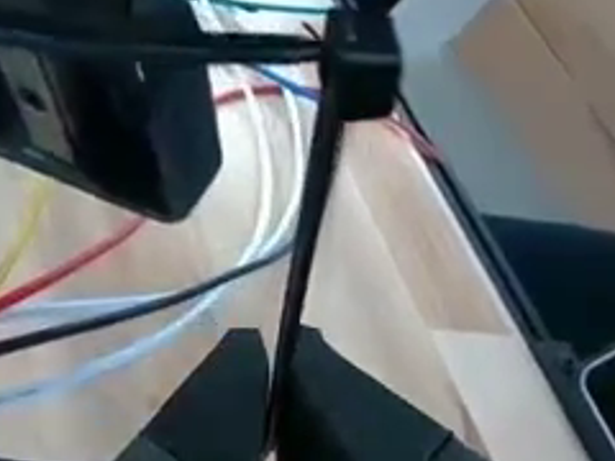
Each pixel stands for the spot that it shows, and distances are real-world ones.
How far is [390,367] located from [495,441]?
41 mm

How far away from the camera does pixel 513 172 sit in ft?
7.973

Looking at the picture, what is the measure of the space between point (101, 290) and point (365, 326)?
0.091 m

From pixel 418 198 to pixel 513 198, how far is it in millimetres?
2055

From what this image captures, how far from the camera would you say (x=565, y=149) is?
2.464m

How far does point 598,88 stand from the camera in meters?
2.456

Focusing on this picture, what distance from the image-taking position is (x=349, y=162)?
319 millimetres

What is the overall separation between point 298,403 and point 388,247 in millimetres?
213

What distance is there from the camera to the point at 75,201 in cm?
21.2

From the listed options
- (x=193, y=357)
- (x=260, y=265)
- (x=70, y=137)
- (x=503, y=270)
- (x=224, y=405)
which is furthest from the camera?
(x=503, y=270)

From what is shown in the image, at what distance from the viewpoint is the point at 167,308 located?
0.209 meters

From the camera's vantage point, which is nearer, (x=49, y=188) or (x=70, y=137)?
(x=70, y=137)

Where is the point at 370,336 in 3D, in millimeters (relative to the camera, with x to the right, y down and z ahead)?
(18, 32, 256)

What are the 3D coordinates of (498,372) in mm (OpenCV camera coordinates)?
(62, 47, 289)

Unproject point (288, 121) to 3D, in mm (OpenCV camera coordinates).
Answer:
(-8, -40, 310)

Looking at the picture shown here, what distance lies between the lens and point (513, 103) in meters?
2.637

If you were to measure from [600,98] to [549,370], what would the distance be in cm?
229.0

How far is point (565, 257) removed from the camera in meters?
0.641

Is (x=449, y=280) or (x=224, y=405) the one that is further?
(x=449, y=280)

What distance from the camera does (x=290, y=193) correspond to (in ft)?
0.914

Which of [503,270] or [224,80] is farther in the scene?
[503,270]

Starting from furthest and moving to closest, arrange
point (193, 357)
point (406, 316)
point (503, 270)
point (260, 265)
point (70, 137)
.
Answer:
point (503, 270), point (406, 316), point (260, 265), point (193, 357), point (70, 137)
